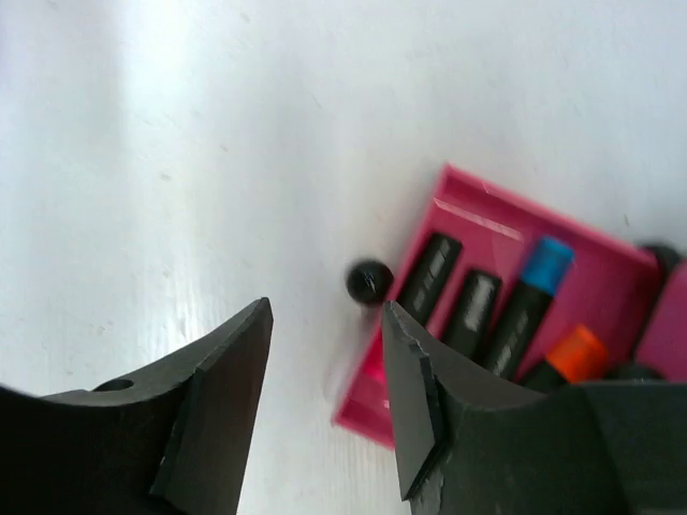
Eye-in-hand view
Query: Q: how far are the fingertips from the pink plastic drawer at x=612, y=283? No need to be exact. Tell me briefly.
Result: Looks like 233mm.
